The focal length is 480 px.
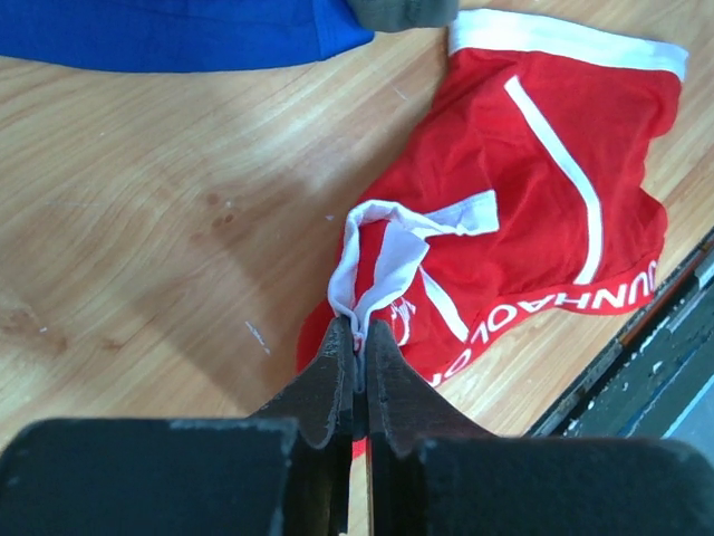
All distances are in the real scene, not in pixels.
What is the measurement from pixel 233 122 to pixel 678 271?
391mm

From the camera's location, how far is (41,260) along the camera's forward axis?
19.4 centimetres

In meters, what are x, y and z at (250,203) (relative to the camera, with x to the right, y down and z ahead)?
(-0.050, -0.030, 0.227)

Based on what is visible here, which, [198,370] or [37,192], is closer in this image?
[37,192]

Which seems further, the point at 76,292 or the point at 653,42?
the point at 653,42

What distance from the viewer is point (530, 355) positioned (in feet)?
1.126

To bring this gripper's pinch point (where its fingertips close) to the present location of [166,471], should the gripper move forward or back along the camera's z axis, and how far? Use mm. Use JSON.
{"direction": "back", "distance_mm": 117}

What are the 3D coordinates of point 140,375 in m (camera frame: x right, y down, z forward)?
(-0.100, 0.050, 0.223)

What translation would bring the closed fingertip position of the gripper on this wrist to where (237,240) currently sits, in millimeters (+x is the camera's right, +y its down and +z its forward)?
(-58, -32, 79)

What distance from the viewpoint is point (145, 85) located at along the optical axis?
19.6 centimetres

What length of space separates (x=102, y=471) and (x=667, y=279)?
18.28 inches

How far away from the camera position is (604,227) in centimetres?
28.3

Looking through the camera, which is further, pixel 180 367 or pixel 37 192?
pixel 180 367

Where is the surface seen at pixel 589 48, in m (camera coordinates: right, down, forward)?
(0.142, -0.134, 0.291)

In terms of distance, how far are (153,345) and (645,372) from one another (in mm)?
406

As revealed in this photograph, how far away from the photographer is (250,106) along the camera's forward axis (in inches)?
8.51

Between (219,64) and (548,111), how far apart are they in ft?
0.622

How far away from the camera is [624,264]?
0.302 metres

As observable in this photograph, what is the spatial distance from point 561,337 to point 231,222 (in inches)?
10.13

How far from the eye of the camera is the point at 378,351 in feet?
0.371

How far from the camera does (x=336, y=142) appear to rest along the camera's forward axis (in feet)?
0.783

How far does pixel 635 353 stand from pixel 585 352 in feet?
0.235

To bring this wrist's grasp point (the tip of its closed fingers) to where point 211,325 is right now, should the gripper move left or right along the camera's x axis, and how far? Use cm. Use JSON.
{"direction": "left", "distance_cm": 7.1}

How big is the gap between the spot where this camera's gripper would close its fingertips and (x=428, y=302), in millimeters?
114

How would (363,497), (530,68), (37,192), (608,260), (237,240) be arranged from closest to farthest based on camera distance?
(363,497) → (37,192) → (237,240) → (530,68) → (608,260)

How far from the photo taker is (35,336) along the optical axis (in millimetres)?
200

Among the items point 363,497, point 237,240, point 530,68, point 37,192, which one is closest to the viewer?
point 363,497
